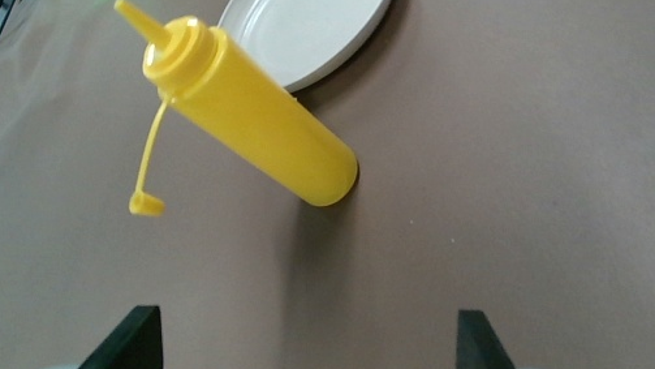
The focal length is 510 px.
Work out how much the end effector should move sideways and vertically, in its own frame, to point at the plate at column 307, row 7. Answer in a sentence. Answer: Move the gripper 2.2 cm left and 14.3 cm up.
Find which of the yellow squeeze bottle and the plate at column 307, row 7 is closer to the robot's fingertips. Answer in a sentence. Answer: Closer one's the yellow squeeze bottle.
